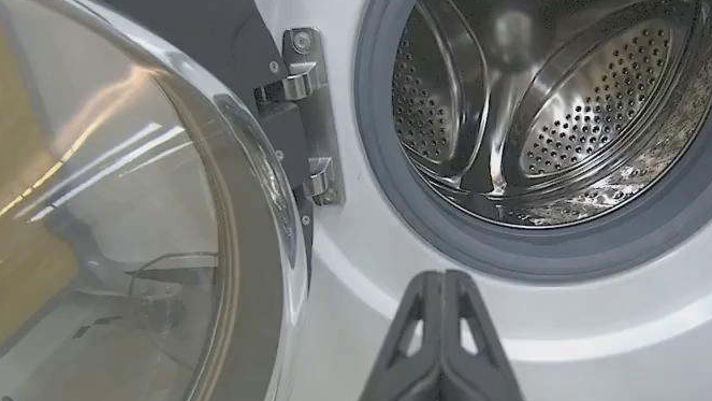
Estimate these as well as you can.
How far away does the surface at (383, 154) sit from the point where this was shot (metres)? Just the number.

0.437

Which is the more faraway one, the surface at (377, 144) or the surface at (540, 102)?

surface at (540, 102)

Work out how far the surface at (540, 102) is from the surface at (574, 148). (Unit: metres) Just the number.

0.084

